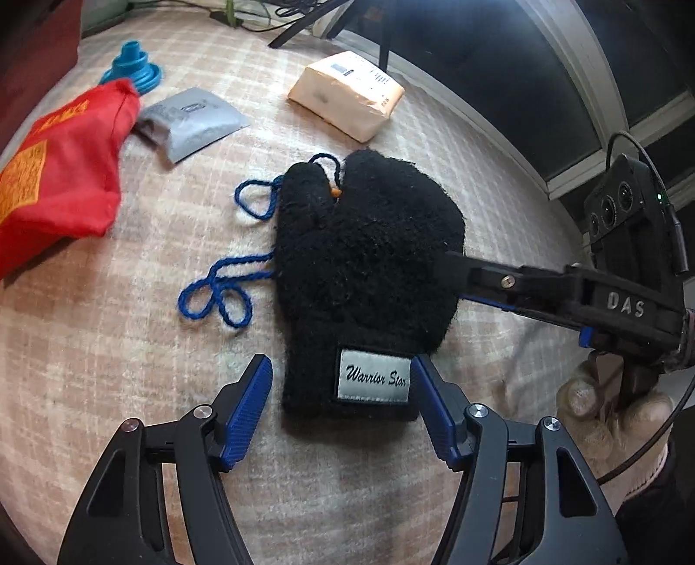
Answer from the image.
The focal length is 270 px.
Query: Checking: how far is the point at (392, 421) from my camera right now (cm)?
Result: roughly 15.8 centimetres
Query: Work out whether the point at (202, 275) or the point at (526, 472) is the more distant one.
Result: the point at (202, 275)
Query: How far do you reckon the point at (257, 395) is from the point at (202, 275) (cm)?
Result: roughly 7.4 centimetres
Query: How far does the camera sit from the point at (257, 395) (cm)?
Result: roughly 9.0 centimetres
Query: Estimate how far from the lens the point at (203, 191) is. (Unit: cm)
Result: roughly 14.1 centimetres
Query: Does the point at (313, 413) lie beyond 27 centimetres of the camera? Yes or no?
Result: no
